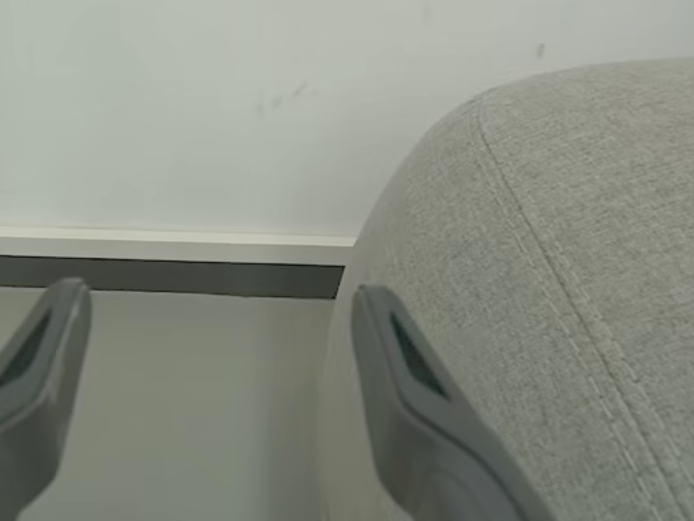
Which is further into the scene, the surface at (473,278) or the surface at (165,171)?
surface at (165,171)
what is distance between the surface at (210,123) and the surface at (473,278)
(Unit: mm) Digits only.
367
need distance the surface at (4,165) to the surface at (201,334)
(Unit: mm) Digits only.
229
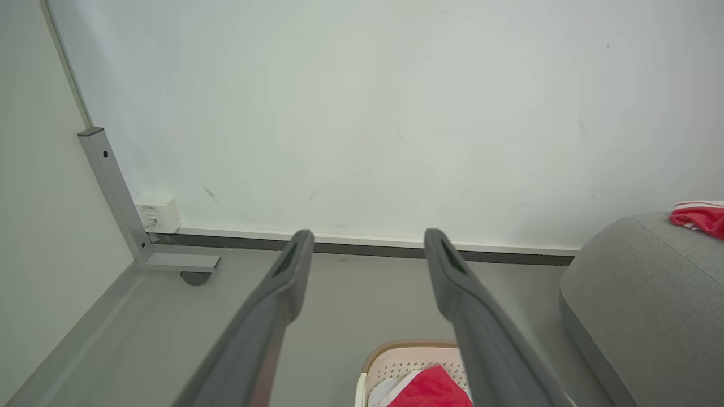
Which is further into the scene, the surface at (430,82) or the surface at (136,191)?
surface at (136,191)
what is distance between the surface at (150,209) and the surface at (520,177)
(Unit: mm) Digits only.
945
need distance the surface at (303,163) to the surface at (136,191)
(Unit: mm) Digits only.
455
